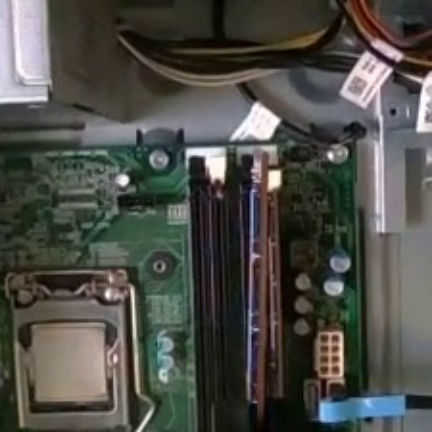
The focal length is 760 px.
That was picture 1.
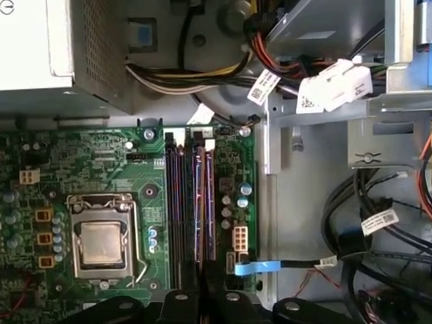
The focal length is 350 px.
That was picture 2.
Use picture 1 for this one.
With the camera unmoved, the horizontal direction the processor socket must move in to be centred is right.
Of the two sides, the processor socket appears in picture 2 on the left.
